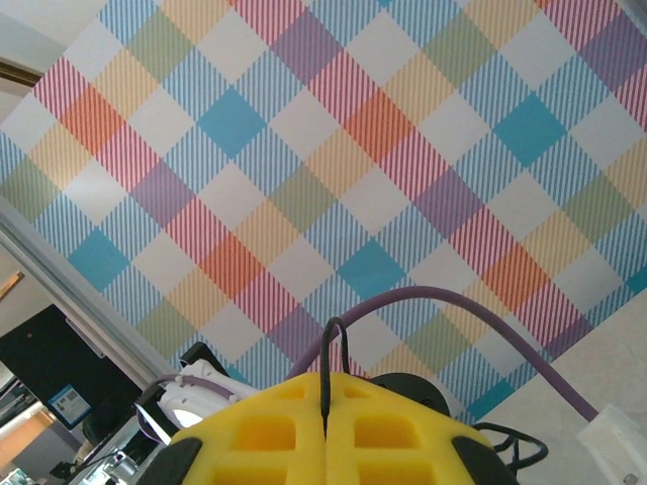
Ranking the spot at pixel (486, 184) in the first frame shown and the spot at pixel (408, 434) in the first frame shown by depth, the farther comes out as the spot at pixel (486, 184) in the first frame shown.
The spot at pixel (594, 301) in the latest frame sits 675 mm from the camera.
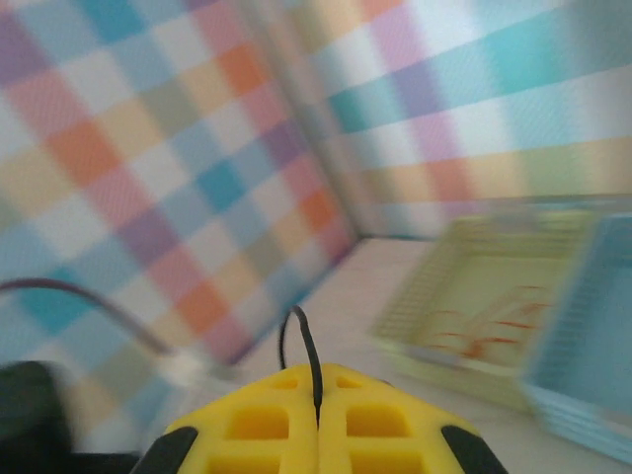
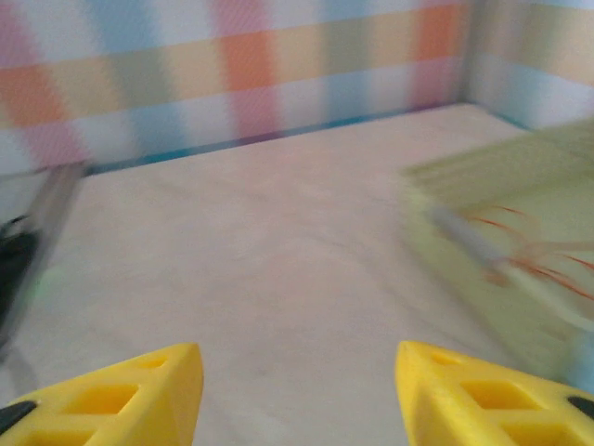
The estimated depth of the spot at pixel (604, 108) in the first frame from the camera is 631 mm.
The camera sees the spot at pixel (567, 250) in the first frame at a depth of 665 mm.
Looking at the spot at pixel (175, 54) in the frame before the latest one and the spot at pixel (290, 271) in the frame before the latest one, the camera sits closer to the spot at pixel (175, 54) in the frame before the latest one.
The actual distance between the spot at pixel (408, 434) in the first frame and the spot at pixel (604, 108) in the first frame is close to 758 mm.
